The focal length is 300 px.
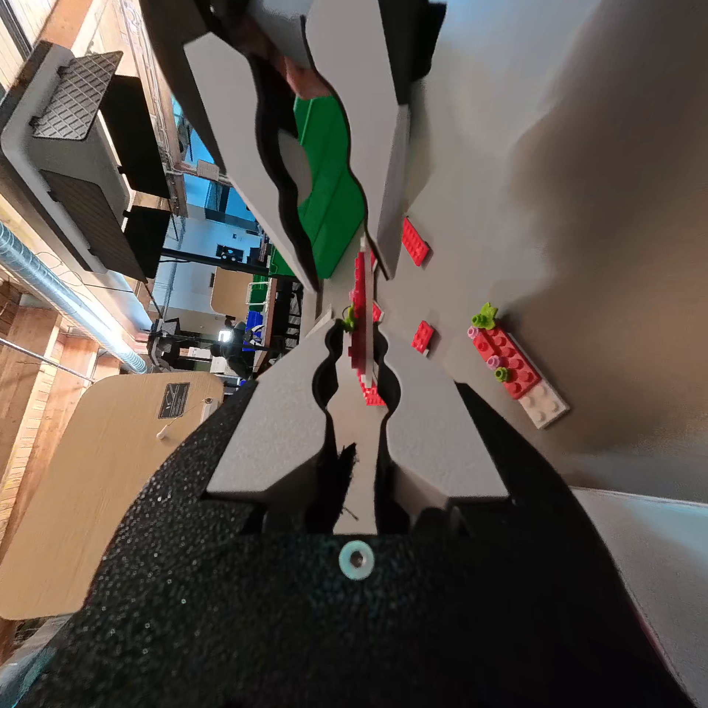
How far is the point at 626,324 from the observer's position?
11.2cm

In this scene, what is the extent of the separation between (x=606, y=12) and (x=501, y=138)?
5.9 cm

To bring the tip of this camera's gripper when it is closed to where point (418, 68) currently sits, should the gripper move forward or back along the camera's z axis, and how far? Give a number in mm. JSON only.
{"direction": "back", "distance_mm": 39}

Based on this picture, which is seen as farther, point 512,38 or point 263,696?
point 512,38

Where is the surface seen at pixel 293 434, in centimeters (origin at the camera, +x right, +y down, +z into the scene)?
(-1.6, 2.1, 7.7)

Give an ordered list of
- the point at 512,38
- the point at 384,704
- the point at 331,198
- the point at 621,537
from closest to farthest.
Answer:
1. the point at 384,704
2. the point at 621,537
3. the point at 512,38
4. the point at 331,198

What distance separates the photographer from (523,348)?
0.150m

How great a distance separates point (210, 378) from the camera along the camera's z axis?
1.842ft

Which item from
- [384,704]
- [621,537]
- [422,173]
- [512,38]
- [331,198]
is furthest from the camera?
[331,198]

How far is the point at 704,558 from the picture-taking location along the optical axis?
86 mm

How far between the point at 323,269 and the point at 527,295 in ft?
1.276

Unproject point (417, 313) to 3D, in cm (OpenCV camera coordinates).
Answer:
(5.2, -3.3, 24.5)

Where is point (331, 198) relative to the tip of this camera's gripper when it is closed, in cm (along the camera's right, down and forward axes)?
(-2.8, -17.4, 20.8)

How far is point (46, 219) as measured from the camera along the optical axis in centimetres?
43.9

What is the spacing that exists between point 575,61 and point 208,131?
0.582 feet

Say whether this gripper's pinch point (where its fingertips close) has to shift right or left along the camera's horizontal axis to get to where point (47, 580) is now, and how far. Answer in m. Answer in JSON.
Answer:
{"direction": "left", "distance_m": 0.386}

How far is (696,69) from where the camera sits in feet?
0.338

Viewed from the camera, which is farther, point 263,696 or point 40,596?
point 40,596

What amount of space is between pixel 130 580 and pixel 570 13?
277 mm

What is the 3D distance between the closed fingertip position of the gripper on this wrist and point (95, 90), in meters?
0.514

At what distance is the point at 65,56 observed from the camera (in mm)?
407

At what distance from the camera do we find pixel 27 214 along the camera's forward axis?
2769 mm

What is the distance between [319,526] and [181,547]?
275 millimetres

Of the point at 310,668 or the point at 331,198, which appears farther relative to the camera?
the point at 331,198

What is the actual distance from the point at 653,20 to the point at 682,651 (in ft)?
0.727

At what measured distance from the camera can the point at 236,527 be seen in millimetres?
58

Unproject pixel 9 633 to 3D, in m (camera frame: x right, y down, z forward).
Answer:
(-4.484, 3.631, 3.861)
